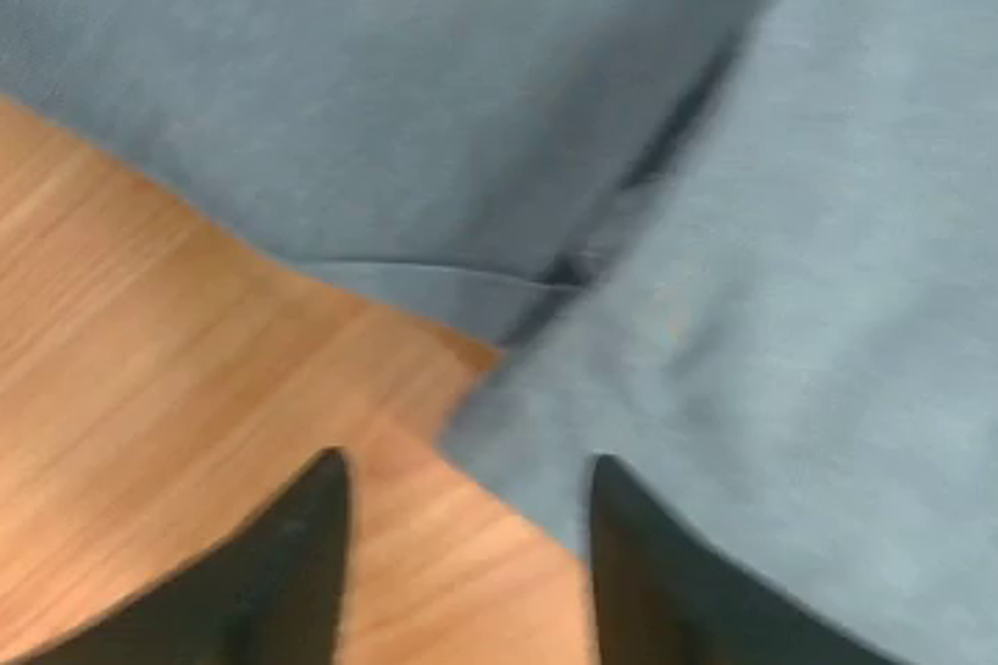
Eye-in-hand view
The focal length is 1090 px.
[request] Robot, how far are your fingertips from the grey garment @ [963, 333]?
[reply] 4.6 inches
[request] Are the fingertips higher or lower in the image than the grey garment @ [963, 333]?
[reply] lower
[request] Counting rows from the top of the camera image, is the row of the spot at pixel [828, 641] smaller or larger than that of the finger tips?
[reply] larger
